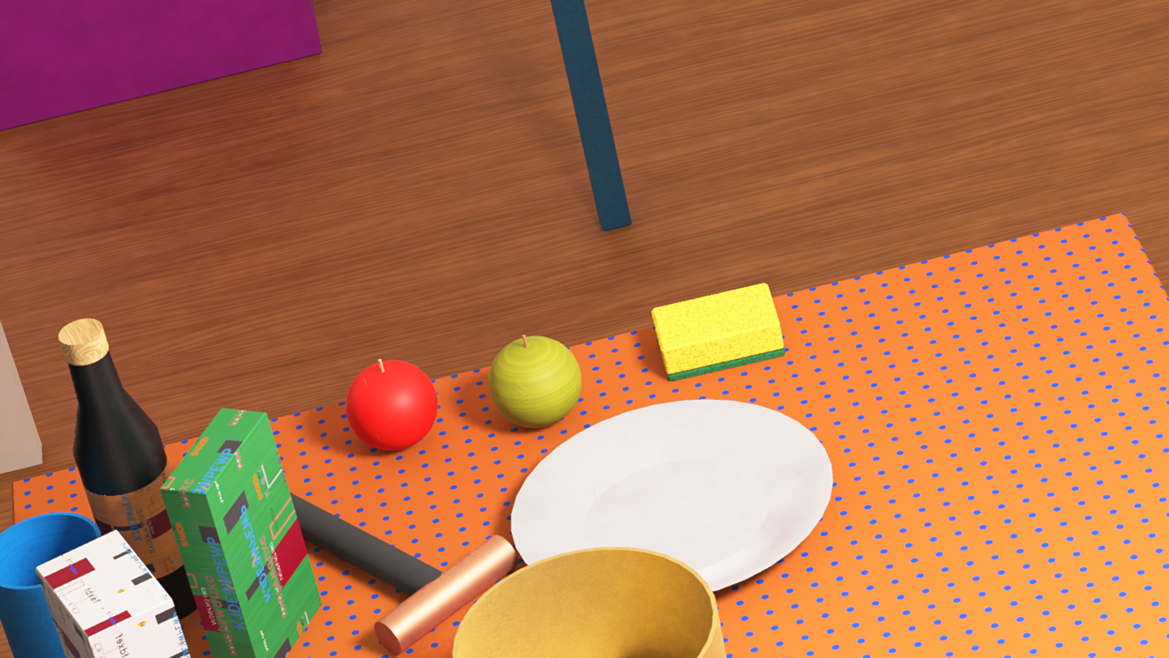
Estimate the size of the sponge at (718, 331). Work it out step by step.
True size: about 8.8 cm
Edges: (659, 345), (777, 318)
Size in pixels = sqrt((777 - 659)^2 + (345 - 318)^2) = 121 px
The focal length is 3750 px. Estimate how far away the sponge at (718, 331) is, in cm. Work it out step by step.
Distance from the camera = focal length * true size / size in pixels = 3750 * 8.8 / 121 = 272.7 cm
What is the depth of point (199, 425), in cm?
434.1
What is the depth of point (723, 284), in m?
4.378
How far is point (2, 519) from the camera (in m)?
4.260
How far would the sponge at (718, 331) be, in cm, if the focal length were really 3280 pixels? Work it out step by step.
Distance from the camera = focal length * true size / size in pixels = 3280 * 8.8 / 121 = 238.5 cm
